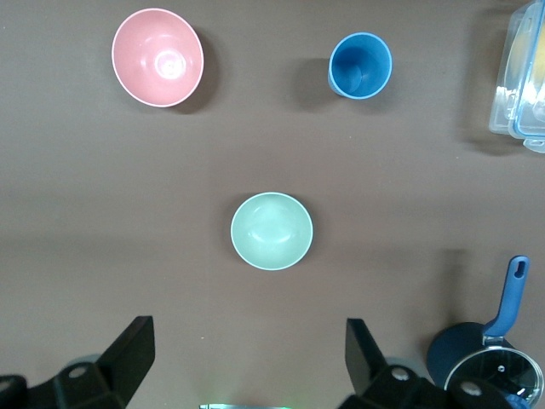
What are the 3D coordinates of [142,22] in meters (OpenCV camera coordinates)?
(-0.194, -0.269, 0.480)

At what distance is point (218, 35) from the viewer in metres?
0.52

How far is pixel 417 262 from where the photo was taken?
608 millimetres

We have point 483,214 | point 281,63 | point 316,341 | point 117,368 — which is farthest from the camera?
point 316,341

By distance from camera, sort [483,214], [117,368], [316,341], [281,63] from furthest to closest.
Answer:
[316,341] > [483,214] > [281,63] > [117,368]

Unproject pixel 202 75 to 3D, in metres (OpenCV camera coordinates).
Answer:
(-0.118, -0.213, 0.535)

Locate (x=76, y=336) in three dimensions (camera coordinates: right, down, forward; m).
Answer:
(-0.397, 0.261, 0.653)

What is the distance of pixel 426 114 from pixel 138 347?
0.56m

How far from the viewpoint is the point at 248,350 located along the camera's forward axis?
656 mm

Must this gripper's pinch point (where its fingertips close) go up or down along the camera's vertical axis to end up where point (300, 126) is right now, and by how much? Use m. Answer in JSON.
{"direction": "up", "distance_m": 0.193}

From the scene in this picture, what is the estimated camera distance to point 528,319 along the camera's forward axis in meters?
0.63

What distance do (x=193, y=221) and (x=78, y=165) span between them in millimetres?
222

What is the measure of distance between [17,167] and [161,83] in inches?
11.94

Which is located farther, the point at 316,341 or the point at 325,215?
the point at 316,341

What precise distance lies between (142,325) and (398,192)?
52.4 centimetres

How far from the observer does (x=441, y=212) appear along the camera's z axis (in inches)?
23.03

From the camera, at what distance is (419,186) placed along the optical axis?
0.57 metres

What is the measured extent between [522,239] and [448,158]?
0.21m

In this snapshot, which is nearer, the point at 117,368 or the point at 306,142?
the point at 117,368

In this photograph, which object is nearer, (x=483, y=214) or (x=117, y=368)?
(x=117, y=368)

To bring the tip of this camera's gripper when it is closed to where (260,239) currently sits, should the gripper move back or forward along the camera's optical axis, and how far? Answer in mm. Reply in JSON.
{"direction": "forward", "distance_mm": 426}

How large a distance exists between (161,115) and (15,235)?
359mm

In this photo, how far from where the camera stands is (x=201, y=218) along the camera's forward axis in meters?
0.59

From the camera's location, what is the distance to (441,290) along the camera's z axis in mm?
621

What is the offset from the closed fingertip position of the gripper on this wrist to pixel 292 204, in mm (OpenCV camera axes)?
(41, -63, 402)

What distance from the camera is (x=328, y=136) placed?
557 mm

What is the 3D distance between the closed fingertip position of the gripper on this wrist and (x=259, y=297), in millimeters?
480
